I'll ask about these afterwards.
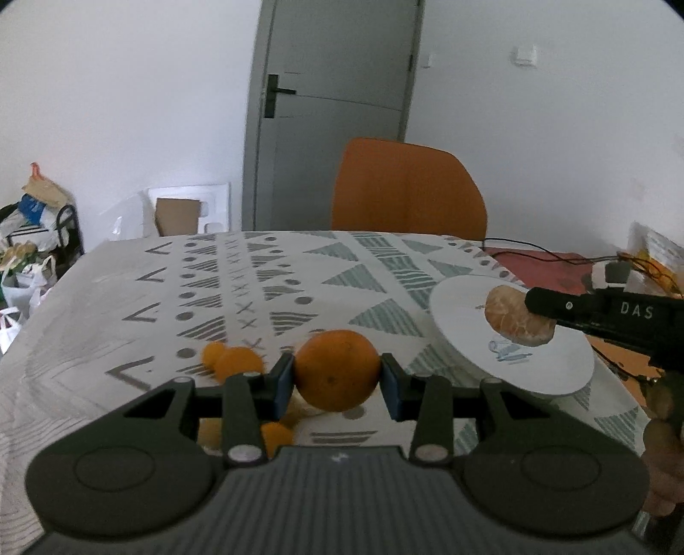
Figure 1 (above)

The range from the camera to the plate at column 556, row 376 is 0.27 meters.
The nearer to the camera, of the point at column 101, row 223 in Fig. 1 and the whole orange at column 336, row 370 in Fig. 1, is the whole orange at column 336, row 370 in Fig. 1.
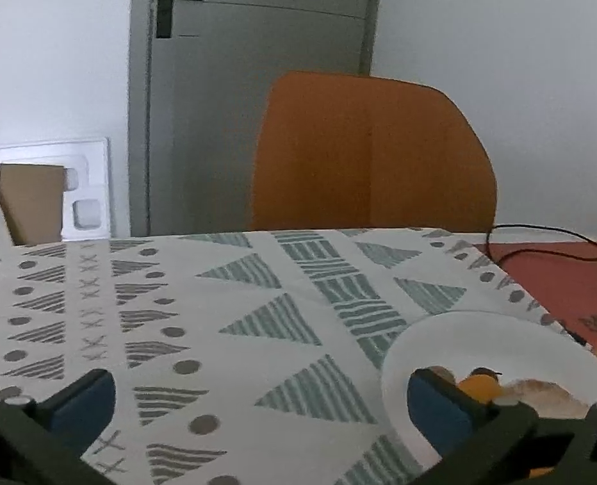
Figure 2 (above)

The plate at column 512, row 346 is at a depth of 0.35 meters.
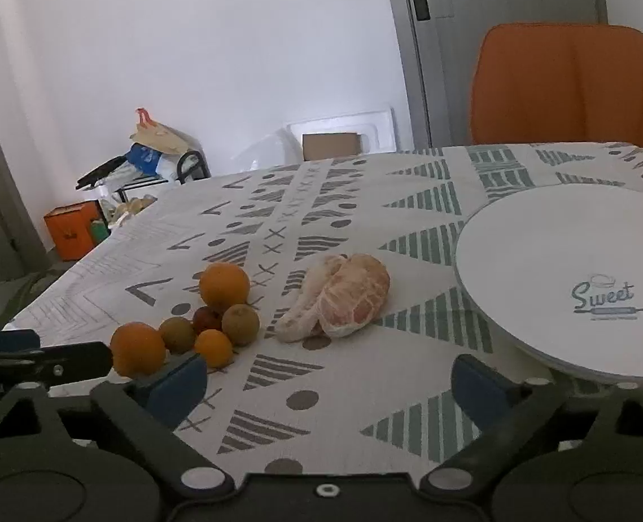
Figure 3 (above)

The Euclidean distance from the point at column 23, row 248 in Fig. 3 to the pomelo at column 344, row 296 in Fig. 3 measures 2.90 meters.
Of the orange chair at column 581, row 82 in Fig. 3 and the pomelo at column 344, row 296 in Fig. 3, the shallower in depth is the pomelo.
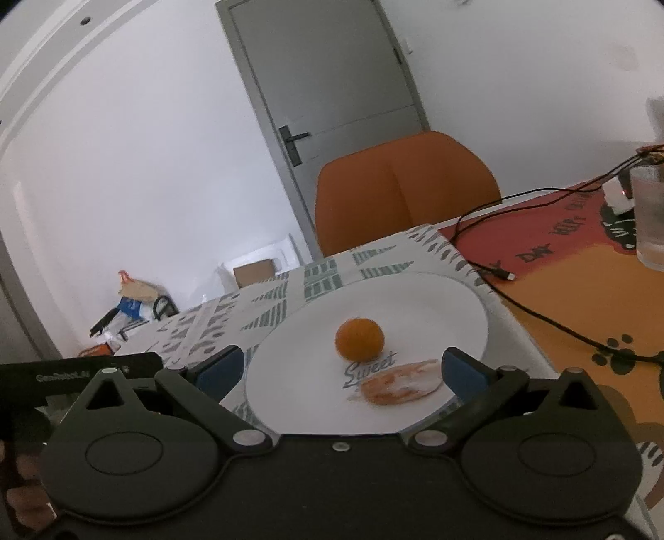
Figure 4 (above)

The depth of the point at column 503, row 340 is 0.21 meters.
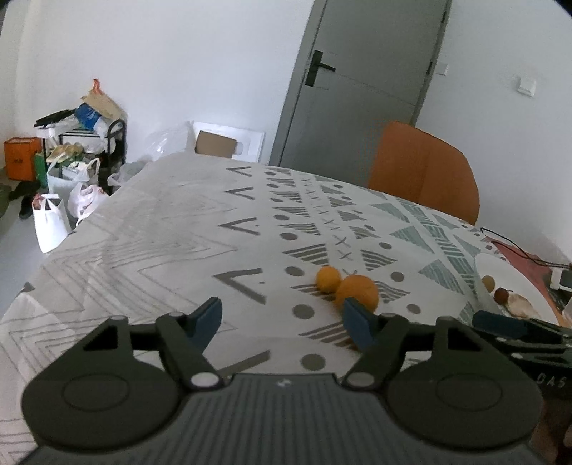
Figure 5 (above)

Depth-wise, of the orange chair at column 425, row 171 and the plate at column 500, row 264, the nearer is the plate.
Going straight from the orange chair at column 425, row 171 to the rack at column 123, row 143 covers 1.72 meters.
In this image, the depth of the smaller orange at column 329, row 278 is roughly 0.23 meters.
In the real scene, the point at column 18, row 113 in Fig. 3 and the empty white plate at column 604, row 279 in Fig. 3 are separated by 2.92 meters, point to point.
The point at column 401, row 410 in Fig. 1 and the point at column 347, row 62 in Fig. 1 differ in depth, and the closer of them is the point at column 401, row 410 in Fig. 1.
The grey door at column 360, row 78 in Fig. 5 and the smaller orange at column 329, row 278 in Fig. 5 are 1.59 meters apart.
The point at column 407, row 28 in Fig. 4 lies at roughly 1.16 meters from the camera.
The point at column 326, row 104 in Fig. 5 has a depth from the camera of 1.47 meters.
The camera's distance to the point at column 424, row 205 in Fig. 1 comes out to 0.85 meters.
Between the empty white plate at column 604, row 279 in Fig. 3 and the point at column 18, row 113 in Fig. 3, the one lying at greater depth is the point at column 18, row 113 in Fig. 3.
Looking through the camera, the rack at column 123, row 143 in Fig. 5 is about 1.45 meters away.
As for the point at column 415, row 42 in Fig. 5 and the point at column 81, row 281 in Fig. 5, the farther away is the point at column 415, row 42 in Fig. 5.
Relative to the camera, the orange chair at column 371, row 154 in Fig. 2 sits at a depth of 0.84 meters.
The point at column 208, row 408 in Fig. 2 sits 0.29 meters from the camera.
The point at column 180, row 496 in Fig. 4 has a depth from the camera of 0.04 meters.
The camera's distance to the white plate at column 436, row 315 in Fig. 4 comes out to 0.27 meters.
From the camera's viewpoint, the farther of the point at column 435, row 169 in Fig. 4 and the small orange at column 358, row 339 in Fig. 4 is the point at column 435, row 169 in Fig. 4.
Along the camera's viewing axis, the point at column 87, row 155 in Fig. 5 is 1.21 meters out.
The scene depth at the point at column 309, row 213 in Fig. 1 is 1.74 meters.
